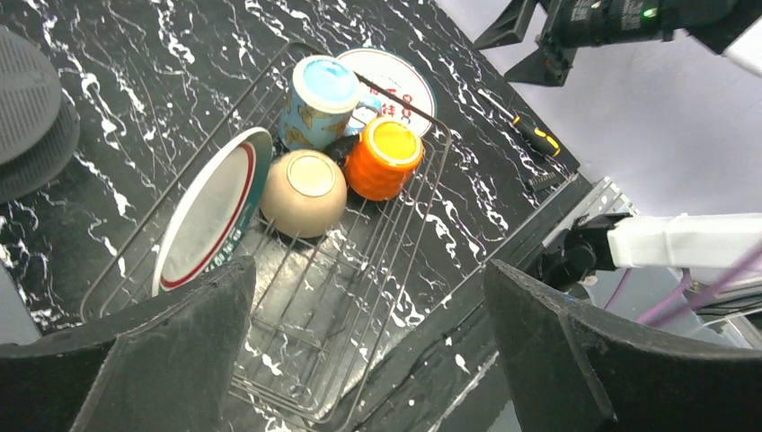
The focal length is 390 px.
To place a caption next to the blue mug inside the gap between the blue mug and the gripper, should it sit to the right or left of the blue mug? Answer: Right
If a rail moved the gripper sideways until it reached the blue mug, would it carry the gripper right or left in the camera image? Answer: Left
